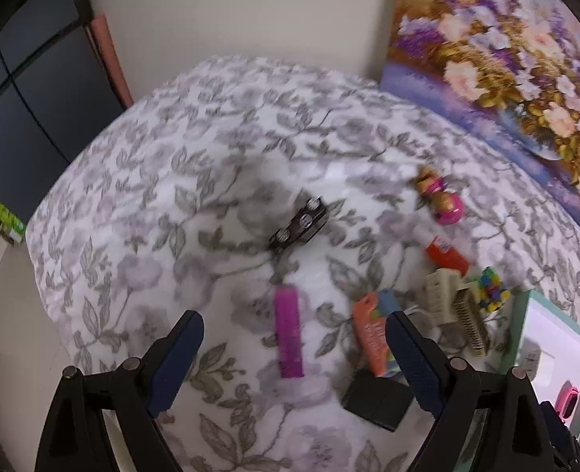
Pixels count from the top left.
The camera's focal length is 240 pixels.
### Tell which is farther away: the black block at <375, 399> or the pink doll toy at <443, 206>.
The pink doll toy

### Say the depth of the magenta tube at <288, 330>. Round it.
~20 cm

### Which is nearer to us in this shot, the orange-blue pack at <372, 333> or the red bottle at <446, 255>?
The orange-blue pack

### Is the camera closer to point <87, 286> than to point <286, 401>?
No

